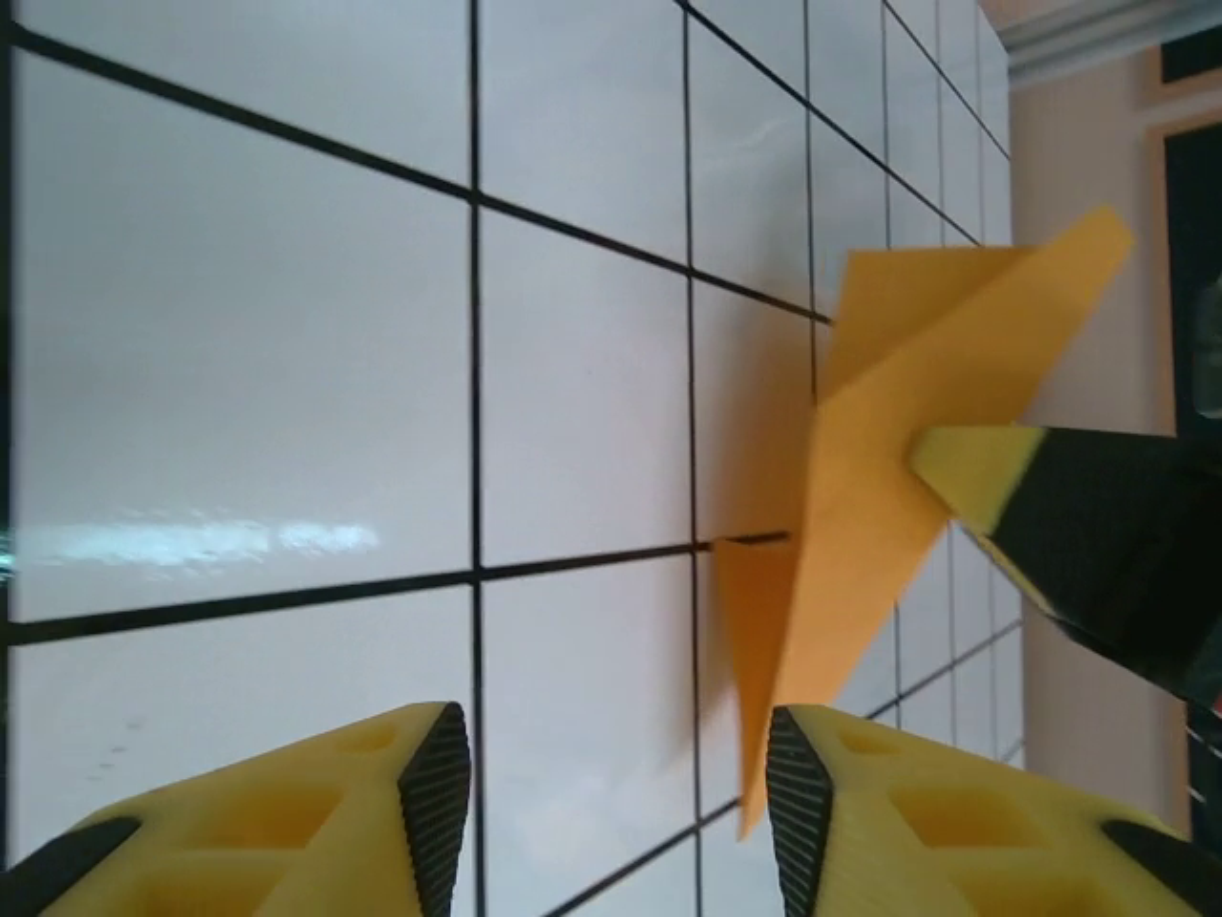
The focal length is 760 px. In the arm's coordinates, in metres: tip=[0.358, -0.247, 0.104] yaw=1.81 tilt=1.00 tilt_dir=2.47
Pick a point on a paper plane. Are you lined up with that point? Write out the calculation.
Paper plane: pixel (869, 478)
Going straight down, the gripper lands at: (259, 653)
Error right in the image ~ 0.171 m
Error up in the image ~ 0.040 m
Image right, in the arm's axes = (cos(yaw), sin(yaw)) = (cos(1.81), sin(1.81)) = (-0.237, 0.972)
Image up, in the arm's axes = (-sin(yaw), cos(yaw)) = (-0.972, -0.237)
Move = error right * image right + error up * image up = 0.171 * (-0.237, 0.972) + 0.040 * (-0.972, -0.237) = (-0.079, 0.157) m
New position = tip + move = (0.358, -0.247) + (-0.079, 0.157) = (0.279, -0.090) m
Distance to move = sqrt((-0.079)**2 + 0.157**2) = 0.176 m
Lined up (within 0.02 m)? 0.176 >= 0.02, so no
